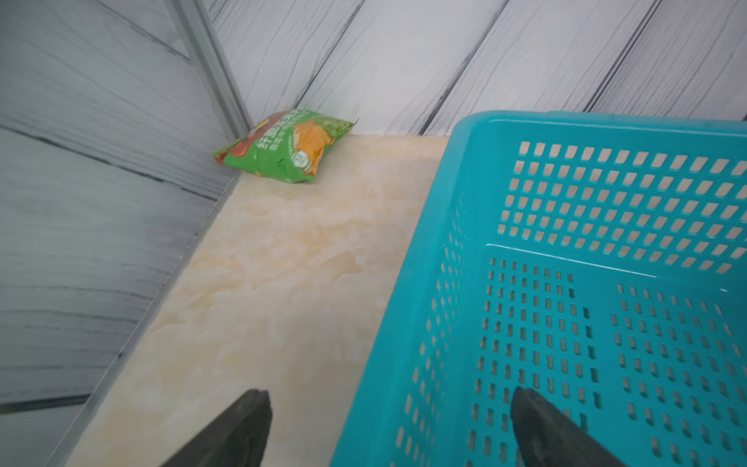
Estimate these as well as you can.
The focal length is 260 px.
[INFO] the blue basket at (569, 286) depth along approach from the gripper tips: 10 centimetres.
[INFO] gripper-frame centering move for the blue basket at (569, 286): 15 centimetres to the right, 3 centimetres down.
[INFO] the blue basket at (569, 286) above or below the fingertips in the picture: Above.
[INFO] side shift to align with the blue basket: 15 centimetres to the right.
